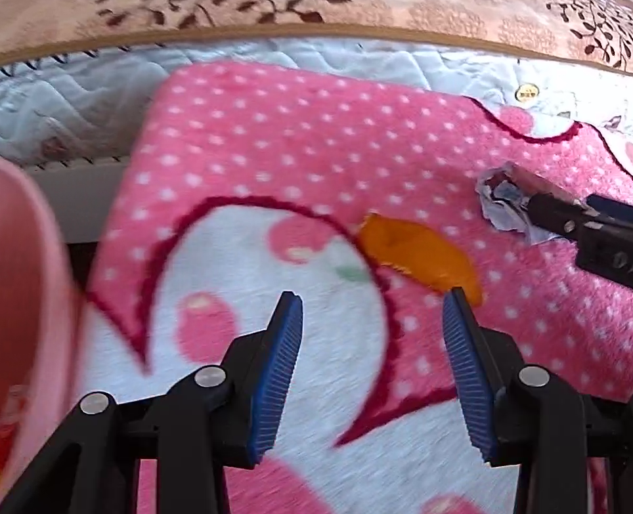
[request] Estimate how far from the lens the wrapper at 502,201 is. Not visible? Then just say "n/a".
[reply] 21.5 centimeters
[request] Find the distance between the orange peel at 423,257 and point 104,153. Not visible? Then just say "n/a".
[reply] 45.0 centimeters
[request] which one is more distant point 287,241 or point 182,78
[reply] point 182,78
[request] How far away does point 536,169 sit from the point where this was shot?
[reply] 24.8 centimeters
